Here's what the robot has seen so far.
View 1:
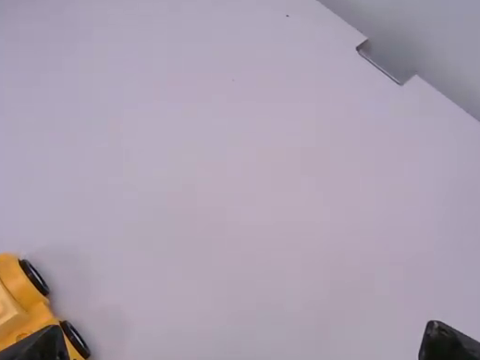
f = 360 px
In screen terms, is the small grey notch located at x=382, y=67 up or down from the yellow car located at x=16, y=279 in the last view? up
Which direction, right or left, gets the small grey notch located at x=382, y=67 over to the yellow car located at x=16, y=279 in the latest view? left
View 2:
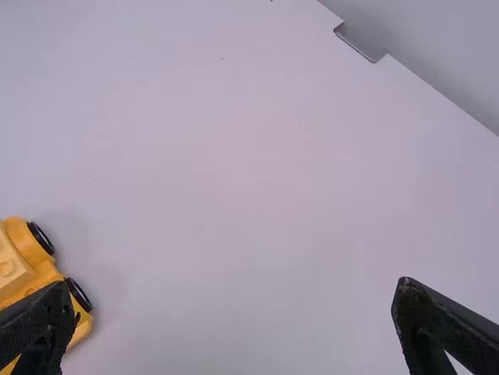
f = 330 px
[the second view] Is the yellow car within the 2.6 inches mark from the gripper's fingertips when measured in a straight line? No
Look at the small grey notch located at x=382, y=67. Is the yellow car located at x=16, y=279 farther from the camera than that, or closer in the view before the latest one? closer
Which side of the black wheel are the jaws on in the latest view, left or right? right
